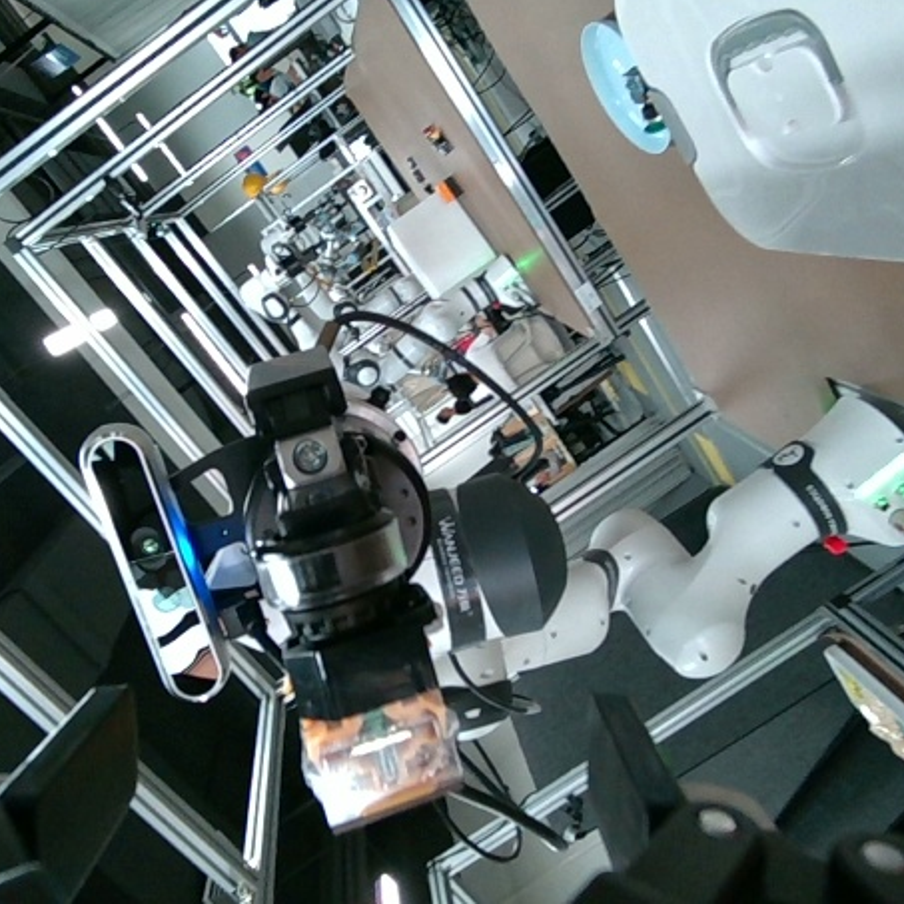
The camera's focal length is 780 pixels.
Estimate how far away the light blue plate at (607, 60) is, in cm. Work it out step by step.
Physical size: about 17.7 cm
Edges: (589, 24), (652, 153)
Size in the image = sqrt((652 - 589)^2 + (153 - 24)^2) = 144 px
Depth = focal length * physical size / size in the image = 780 * 17.7 / 144 = 95.9 cm
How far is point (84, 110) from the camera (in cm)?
135.3
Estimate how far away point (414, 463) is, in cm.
37.0
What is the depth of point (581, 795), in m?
1.964
